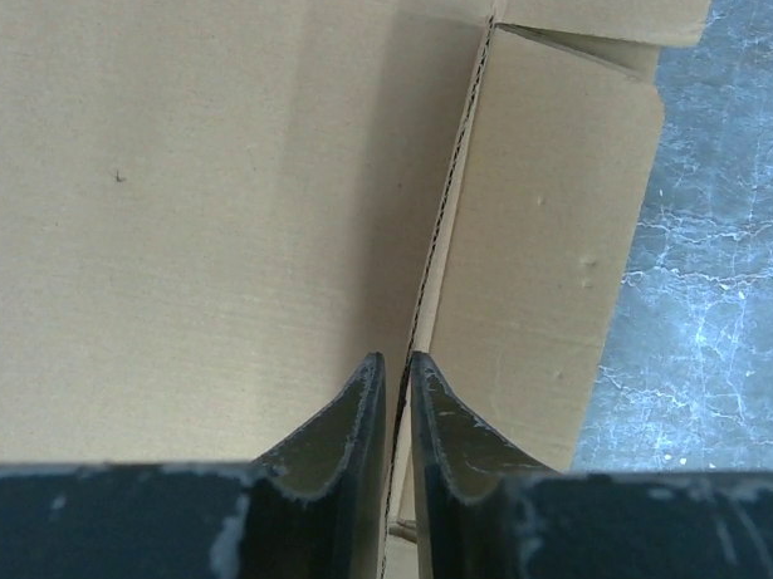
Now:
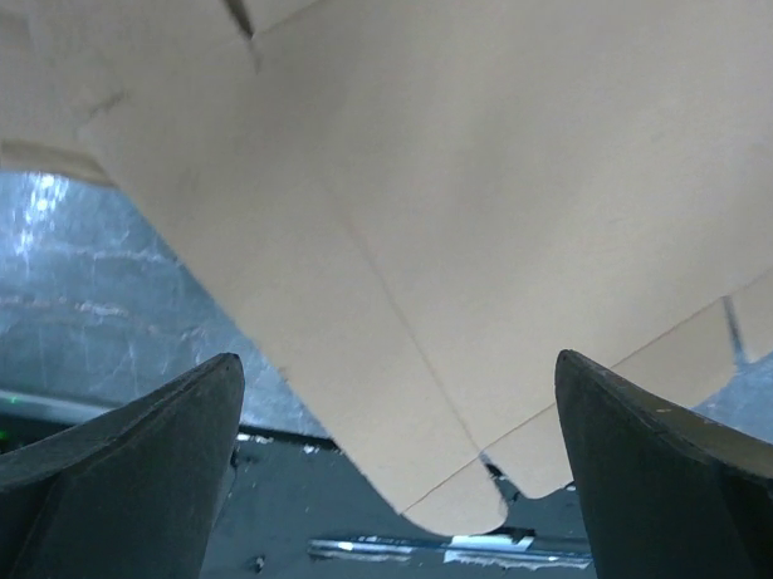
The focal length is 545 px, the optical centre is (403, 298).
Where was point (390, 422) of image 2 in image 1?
out of view
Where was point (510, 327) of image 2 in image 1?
out of view
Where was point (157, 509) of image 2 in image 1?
on the gripper
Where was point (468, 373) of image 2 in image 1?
out of view
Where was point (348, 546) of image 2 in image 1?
out of view
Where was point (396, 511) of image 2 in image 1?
out of view
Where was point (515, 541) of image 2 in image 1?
out of view
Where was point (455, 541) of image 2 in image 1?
out of view
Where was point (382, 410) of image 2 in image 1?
out of view
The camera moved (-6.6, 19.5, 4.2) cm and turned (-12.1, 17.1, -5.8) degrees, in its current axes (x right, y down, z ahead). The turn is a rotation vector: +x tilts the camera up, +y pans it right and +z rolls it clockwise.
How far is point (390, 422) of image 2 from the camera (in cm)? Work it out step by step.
Same point in image 1: out of view, so can't triangulate
Estimated depth ≈ 28.8 cm
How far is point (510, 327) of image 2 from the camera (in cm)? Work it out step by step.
Same point in image 1: out of view, so can't triangulate
Estimated depth ≈ 29.1 cm
